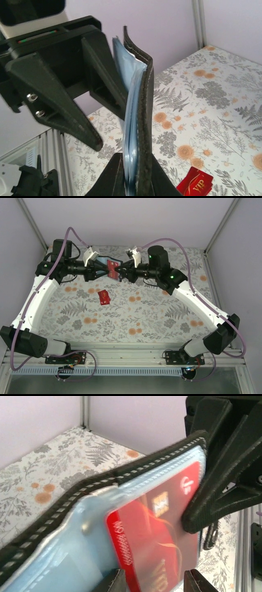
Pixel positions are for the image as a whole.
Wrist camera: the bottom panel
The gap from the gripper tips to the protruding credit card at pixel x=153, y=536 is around 22 mm.
